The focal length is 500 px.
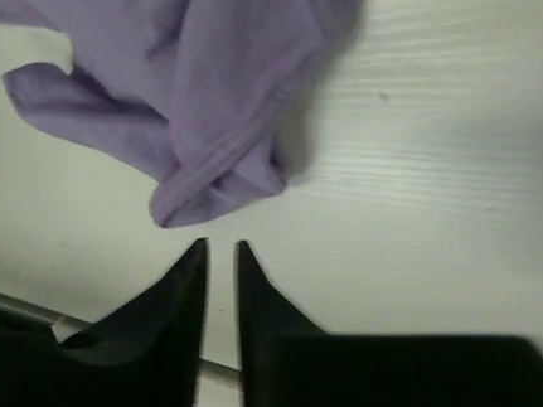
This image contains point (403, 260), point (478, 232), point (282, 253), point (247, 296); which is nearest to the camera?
point (247, 296)

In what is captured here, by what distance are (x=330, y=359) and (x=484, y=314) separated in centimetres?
23.0

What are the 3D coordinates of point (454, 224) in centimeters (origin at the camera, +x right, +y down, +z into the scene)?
(8.1, 0.9, 22.5)

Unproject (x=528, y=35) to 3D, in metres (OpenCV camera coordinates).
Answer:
(0.091, -0.059, 0.177)

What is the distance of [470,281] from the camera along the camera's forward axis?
234 millimetres

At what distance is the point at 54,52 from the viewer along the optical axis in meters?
0.30

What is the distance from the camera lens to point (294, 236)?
27.5 centimetres

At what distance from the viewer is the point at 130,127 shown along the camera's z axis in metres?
0.28

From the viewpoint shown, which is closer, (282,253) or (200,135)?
(200,135)

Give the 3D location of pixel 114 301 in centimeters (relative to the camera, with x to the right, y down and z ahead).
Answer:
(-13.2, 8.2, 40.8)

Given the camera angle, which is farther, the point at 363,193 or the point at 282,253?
the point at 282,253

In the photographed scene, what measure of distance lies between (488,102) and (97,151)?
0.24m

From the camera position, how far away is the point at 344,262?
26.6cm

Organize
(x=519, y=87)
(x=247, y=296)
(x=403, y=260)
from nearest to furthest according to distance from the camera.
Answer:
(x=247, y=296) → (x=519, y=87) → (x=403, y=260)

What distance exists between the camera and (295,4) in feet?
0.68

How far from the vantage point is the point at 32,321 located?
0.50 m

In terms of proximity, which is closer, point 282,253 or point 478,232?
point 478,232

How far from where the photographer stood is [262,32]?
212 mm

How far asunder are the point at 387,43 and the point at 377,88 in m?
0.02

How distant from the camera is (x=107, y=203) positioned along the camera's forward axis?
0.35 meters

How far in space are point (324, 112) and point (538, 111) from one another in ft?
0.28

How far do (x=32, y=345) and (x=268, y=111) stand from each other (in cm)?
19.6

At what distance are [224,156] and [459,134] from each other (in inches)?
4.19
